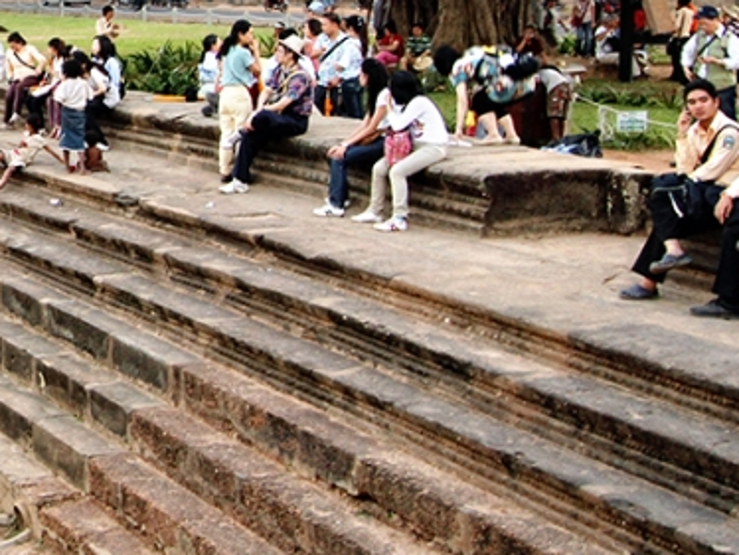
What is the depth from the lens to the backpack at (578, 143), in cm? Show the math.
Edge pixels: (547, 145), (601, 145)
True span across the view ≈ 34.0 cm
Span in the image = 601 - 547 = 54 px
Focal length ≈ 1630 px
Distance from the camera = focal length * true span / span in the image = 1630 * 34.0 / 54 = 1026.3 cm
